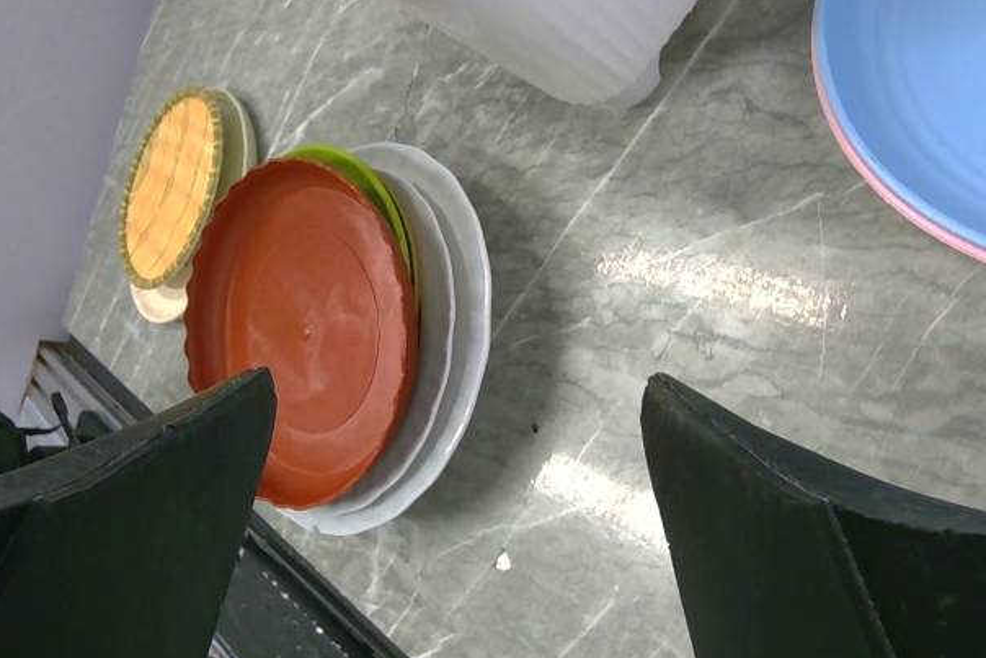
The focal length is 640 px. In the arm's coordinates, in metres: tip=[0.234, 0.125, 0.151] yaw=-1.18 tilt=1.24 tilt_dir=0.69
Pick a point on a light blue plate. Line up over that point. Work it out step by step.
Light blue plate: pixel (900, 5)
Spot straight below the gripper: (700, 421)
Gap right in the picture ≈ 0.089 m
Gap up in the picture ≈ 0.137 m
Picture right, in the arm's axes = (cos(yaw), sin(yaw)) = (cos(-1.18), sin(-1.18)) = (0.381, -0.925)
Picture up, in the arm's axes = (-sin(yaw), cos(yaw)) = (0.925, 0.381)
Move = gap right × picture right + gap up × picture up = 0.089 × (0.381, -0.925) + 0.137 × (0.925, 0.381) = (0.161, -0.030) m
Goal = tip + move = (0.234, 0.125) + (0.161, -0.030) = (0.395, 0.095) m
Distance to move = √(0.161² + (-0.030)²) = 0.164 m
Lined up already (within 0.02 m)? 0.164 ≥ 0.02, so no
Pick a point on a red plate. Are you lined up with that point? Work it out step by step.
Red plate: pixel (297, 288)
Spot straight below the gripper: (700, 421)
Gap right in the picture ≈ -0.183 m
Gap up in the picture ≈ 0.074 m
Picture right, in the arm's axes = (cos(yaw), sin(yaw)) = (cos(-1.18), sin(-1.18)) = (0.381, -0.925)
Picture up, in the arm's axes = (-sin(yaw), cos(yaw)) = (0.925, 0.381)
Move = gap right × picture right + gap up × picture up = -0.183 × (0.381, -0.925) + 0.074 × (0.925, 0.381) = (-0.001, 0.197) m
Goal = tip + move = (0.234, 0.125) + (-0.001, 0.197) = (0.233, 0.322) m
Distance to move = √((-0.001)² + 0.197²) = 0.197 m
Lined up (within 0.02 m)? 0.197 ≥ 0.02, so no
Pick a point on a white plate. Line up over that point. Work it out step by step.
White plate: pixel (395, 160)
Spot straight below the gripper: (700, 421)
Gap right in the picture ≈ -0.133 m
Gap up in the picture ≈ 0.139 m
Picture right, in the arm's axes = (cos(yaw), sin(yaw)) = (cos(-1.18), sin(-1.18)) = (0.381, -0.925)
Picture up, in the arm's axes = (-sin(yaw), cos(yaw)) = (0.925, 0.381)
Move = gap right × picture right + gap up × picture up = -0.133 × (0.381, -0.925) + 0.139 × (0.925, 0.381) = (0.078, 0.176) m
Goal = tip + move = (0.234, 0.125) + (0.078, 0.176) = (0.312, 0.301) m
Distance to move = √(0.078² + 0.176²) = 0.193 m
Lined up already (within 0.02 m)? 0.193 ≥ 0.02, so no
